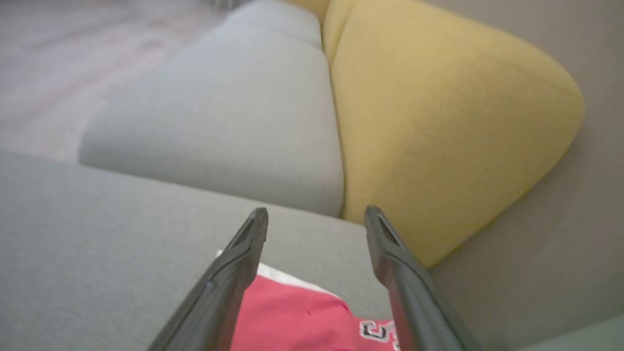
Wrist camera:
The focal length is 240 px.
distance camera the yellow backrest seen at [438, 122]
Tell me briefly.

The z-distance from the camera to the yellow backrest seen at [438, 122] is 38.9 centimetres.

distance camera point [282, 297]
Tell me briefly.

The z-distance from the camera to point [282, 297] is 23.0 centimetres.

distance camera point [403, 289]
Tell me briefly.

The z-distance from the camera to point [403, 289] is 7.0 centimetres.

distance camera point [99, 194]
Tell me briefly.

The z-distance from the camera to point [99, 194] is 31.2 centimetres.

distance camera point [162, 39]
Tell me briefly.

The z-distance from the camera to point [162, 39] is 167.6 centimetres.

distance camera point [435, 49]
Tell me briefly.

The z-distance from the camera to point [435, 49] is 41.7 centimetres.

